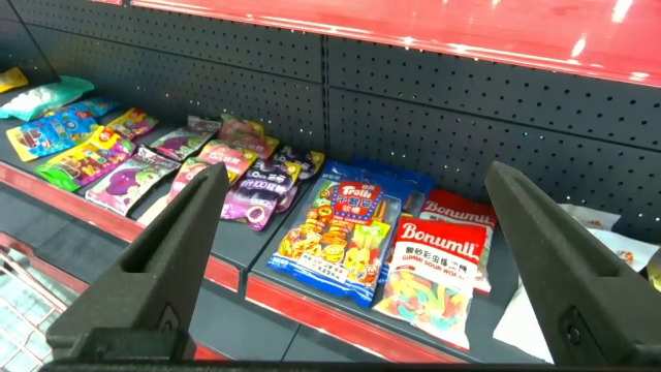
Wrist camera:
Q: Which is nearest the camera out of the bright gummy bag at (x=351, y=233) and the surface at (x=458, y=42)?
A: The surface at (x=458, y=42) is closer.
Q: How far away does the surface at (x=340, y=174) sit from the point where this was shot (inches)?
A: Approximately 24.4 inches.
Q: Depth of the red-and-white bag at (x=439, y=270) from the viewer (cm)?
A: I'd estimate 47.2 centimetres.
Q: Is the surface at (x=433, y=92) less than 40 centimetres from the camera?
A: No
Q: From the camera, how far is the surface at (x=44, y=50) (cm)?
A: Looks like 90.4 centimetres.
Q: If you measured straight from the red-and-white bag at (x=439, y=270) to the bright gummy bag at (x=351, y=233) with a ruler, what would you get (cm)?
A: My estimate is 13.6 centimetres.
